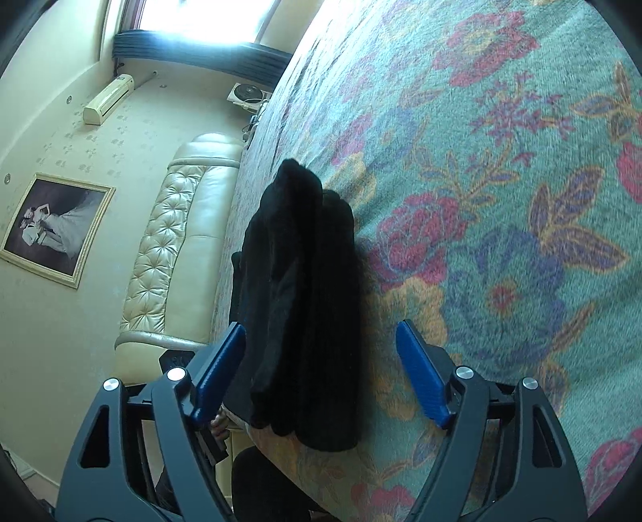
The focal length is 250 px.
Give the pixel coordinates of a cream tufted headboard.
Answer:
(169, 249)
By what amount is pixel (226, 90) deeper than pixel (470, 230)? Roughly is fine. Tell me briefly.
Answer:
With pixel (470, 230) set to zero depth, pixel (226, 90) sits at 2214 millimetres.
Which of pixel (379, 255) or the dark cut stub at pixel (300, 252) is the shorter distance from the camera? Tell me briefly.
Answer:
This photo doesn't show any dark cut stub.
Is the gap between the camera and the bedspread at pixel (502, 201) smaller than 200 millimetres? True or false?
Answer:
True
